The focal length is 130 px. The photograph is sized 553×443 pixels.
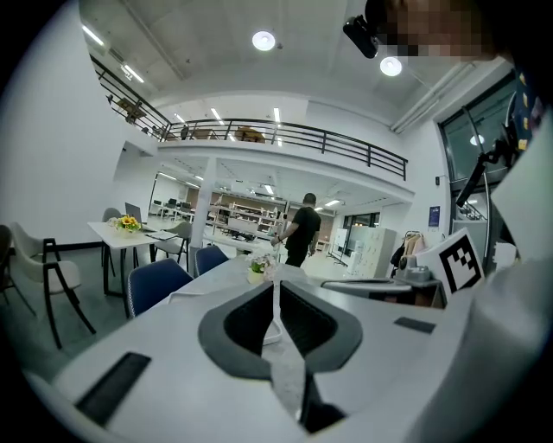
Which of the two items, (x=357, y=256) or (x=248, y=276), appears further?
(x=357, y=256)

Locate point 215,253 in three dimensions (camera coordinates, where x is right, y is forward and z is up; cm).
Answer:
(-47.6, 97.1, -27.7)

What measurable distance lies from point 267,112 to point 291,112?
87.9cm

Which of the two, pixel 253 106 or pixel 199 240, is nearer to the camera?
pixel 199 240

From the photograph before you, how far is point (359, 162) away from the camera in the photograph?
274.7 cm

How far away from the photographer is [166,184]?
15.579 feet

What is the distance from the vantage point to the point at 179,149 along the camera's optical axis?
10.013 feet

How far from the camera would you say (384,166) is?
2744 millimetres

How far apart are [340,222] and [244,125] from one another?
5.11 m

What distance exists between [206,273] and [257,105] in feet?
16.87

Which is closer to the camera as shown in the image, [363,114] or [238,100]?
[363,114]

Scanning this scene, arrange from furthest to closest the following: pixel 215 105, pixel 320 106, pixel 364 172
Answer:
pixel 215 105 > pixel 320 106 > pixel 364 172

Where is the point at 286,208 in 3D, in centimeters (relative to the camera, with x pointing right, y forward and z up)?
(24.0, 280.3, 22.3)

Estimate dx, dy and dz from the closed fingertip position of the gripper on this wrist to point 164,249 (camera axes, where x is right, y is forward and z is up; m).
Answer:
(-1.517, 1.338, -0.362)

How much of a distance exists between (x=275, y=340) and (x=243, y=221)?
267.9 cm

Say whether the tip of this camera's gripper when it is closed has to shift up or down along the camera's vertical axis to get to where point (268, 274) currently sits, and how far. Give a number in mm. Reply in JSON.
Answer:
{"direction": "down", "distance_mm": 263}

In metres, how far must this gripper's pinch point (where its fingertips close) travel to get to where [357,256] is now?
5.03

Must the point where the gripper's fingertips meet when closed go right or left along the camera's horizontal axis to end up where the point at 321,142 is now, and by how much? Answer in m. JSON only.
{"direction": "right", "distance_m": 1.155}

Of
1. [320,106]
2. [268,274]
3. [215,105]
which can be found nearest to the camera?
[268,274]

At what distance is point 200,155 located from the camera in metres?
2.96

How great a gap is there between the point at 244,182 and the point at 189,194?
4150mm

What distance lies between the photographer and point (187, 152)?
3.02 m

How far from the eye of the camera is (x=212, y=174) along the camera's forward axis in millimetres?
2911

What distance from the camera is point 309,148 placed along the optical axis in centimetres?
292.2

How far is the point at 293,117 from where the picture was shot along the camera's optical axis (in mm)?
3869

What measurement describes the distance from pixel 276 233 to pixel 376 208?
12.583ft

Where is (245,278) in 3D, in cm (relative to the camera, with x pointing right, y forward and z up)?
(-18.6, 77.2, -37.2)
